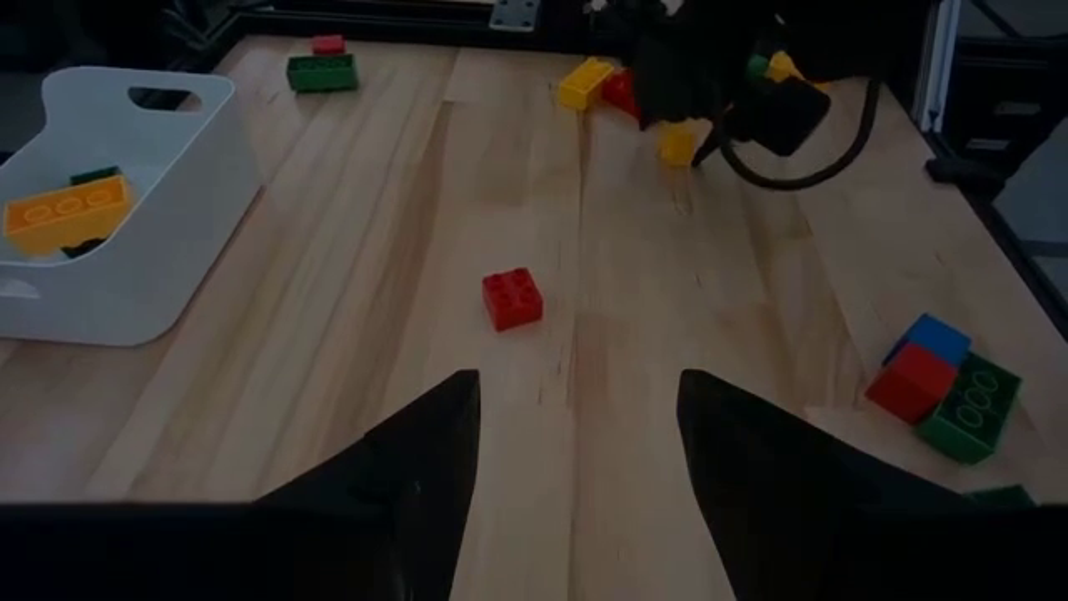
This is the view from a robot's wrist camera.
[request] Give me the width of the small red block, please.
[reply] Approx. 3.5 centimetres
